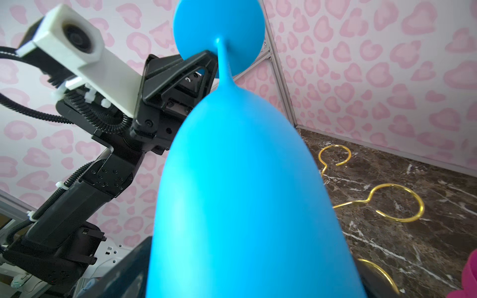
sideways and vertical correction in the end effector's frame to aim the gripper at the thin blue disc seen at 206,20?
21 millimeters left; 112 millimeters up
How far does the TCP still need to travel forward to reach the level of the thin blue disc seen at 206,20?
roughly 88 millimeters
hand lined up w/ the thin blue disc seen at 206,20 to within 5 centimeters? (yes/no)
no
